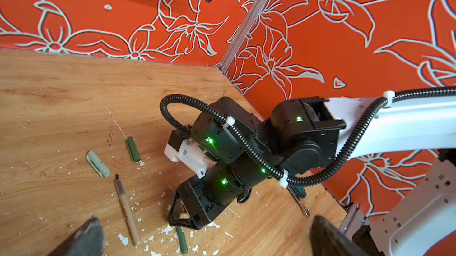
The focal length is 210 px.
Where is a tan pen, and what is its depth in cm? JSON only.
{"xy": [118, 181], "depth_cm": 38.8}
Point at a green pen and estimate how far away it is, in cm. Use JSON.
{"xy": [182, 235], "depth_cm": 37.0}
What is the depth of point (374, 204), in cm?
67.5
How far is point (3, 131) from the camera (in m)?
0.364
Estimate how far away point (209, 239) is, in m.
0.395
